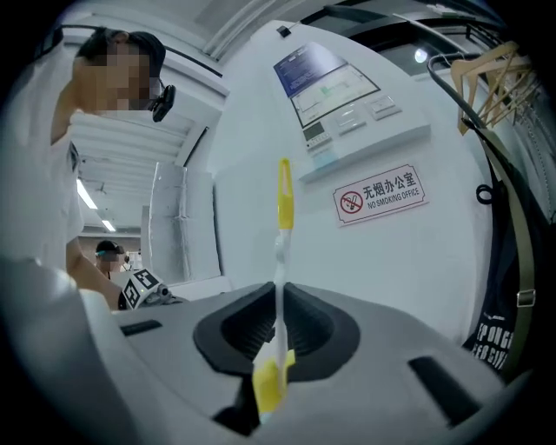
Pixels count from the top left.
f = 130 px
Query: Find which of the spot at pixel (191, 135) and the spot at pixel (259, 273) lies farther from the camera.
A: the spot at pixel (191, 135)
B: the spot at pixel (259, 273)
Result: A
Query: Check whether the distance from the camera to the spot at pixel (305, 126) is below 19 cm.
A: No
B: Yes
Result: A
Query: Which is the more faraway one, the spot at pixel (318, 255) or the spot at pixel (175, 156)?
A: the spot at pixel (318, 255)
B: the spot at pixel (175, 156)
Result: B
